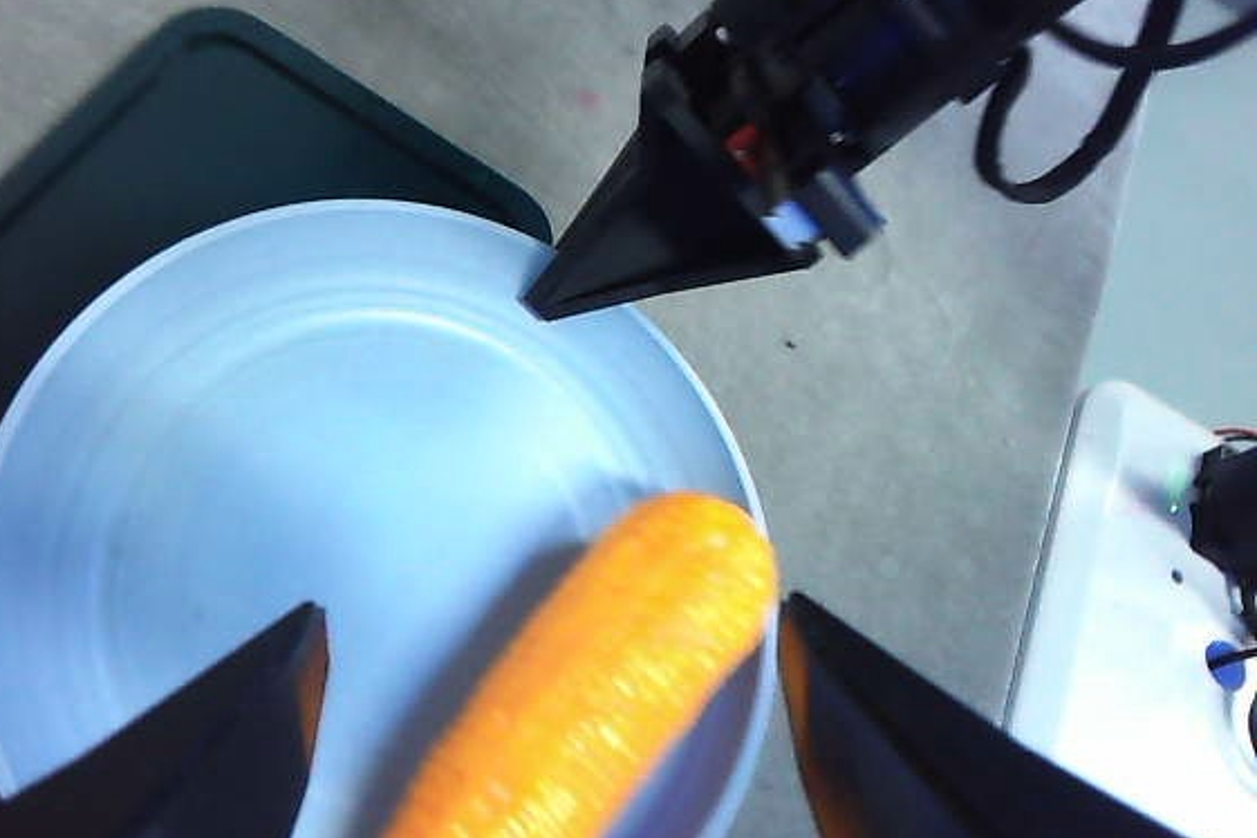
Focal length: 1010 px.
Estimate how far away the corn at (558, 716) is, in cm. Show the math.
Real size ≈ 4.6 cm
Endpoints: (494, 664), (642, 783)
Apparent size = √((642 − 494)² + (783 − 664)²) = 190 px
Distance = focal length × real size / apparent size = 1010 × 4.6 / 190 = 24.5 cm
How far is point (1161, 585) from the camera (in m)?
0.43
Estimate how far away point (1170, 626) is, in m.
0.42
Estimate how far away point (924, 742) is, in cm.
8.6
